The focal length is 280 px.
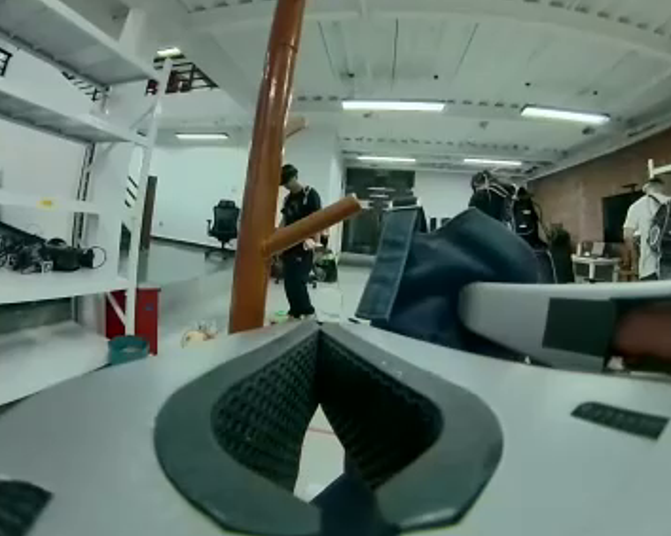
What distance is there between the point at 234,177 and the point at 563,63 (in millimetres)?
4958

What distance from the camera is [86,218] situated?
1.475 metres

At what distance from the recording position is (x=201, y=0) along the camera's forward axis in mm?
1535

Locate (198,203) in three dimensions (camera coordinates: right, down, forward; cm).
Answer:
(-251.1, -109.0, 477.5)

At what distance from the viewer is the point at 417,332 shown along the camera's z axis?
0.499ft

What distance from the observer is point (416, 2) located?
56.66 inches

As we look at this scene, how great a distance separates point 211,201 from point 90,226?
3466 mm

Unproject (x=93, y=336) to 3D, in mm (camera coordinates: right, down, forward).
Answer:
(-1457, 514, 1477)

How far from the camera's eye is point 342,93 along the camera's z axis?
3261 millimetres

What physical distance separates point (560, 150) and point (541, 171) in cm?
55.3

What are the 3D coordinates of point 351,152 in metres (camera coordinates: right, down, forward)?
(0.311, -2.028, 4.773)

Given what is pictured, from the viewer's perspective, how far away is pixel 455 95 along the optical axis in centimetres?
304.8

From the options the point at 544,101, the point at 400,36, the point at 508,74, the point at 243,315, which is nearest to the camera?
the point at 243,315

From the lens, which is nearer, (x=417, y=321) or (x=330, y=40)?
(x=417, y=321)

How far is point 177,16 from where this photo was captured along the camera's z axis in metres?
1.564

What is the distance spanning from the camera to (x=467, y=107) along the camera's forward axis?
3.267 metres

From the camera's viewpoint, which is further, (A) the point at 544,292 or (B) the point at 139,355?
(B) the point at 139,355

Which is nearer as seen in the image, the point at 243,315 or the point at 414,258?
the point at 414,258

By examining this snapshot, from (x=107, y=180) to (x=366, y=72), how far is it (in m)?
2.798

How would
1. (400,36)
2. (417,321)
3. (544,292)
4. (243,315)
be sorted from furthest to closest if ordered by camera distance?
1. (400,36)
2. (243,315)
3. (417,321)
4. (544,292)

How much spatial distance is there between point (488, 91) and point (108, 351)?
431.1cm

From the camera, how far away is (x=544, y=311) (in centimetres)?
10.0

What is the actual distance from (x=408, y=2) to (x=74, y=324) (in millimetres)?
3217
